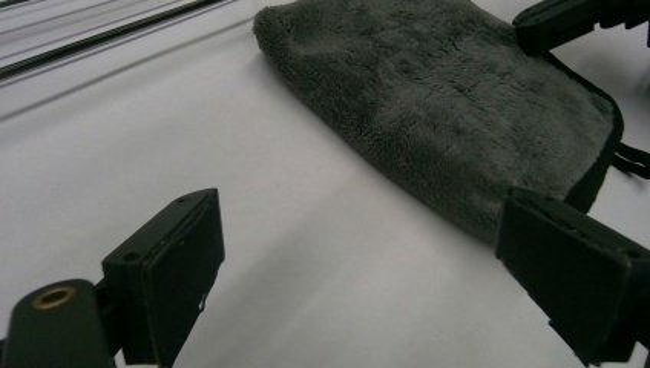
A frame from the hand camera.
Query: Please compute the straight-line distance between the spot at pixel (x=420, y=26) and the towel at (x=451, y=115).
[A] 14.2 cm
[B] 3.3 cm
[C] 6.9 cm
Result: [C] 6.9 cm
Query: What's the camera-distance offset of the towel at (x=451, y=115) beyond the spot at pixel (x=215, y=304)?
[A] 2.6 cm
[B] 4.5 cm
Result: [B] 4.5 cm
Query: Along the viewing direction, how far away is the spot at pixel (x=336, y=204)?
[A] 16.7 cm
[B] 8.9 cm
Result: [A] 16.7 cm
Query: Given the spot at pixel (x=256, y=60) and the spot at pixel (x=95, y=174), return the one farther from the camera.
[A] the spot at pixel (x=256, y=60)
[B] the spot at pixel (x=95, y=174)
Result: [A] the spot at pixel (x=256, y=60)
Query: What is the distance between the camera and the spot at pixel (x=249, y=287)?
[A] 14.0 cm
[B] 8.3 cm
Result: [A] 14.0 cm
